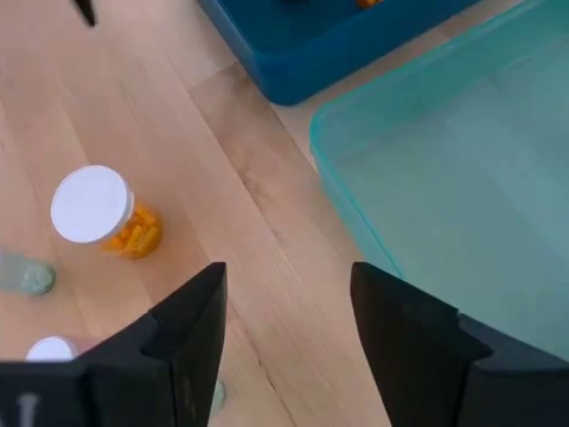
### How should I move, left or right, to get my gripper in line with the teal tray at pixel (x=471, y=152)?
Right.

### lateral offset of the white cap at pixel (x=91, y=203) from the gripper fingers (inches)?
3.7 inches left.

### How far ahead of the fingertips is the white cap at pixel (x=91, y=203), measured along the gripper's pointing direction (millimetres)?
94 millimetres.

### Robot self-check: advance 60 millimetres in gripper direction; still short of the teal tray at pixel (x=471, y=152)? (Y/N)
Y.

